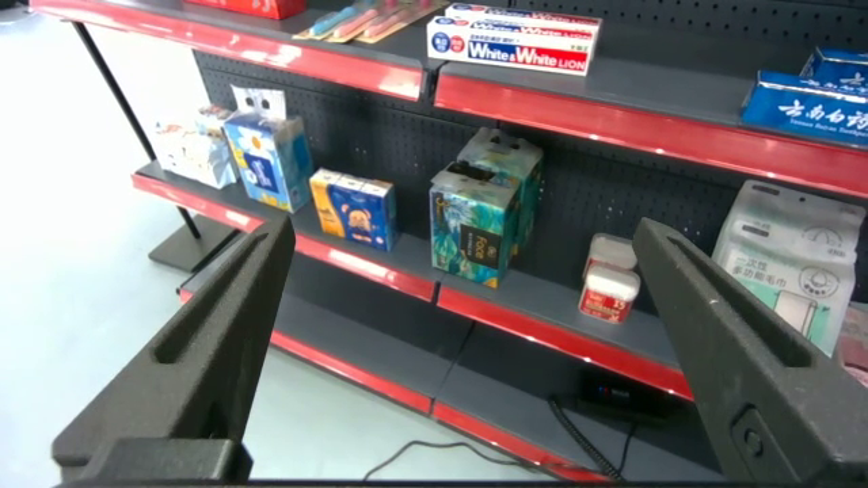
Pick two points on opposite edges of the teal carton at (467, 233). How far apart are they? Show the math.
Physical span ≈ 19.0 cm
Edge pixels: (459, 275), (480, 170)
Apparent span = √((480 - 459)² + (275 - 170)²) = 107 px
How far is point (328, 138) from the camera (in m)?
1.053
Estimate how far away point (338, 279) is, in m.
1.268
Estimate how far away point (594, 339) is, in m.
0.716
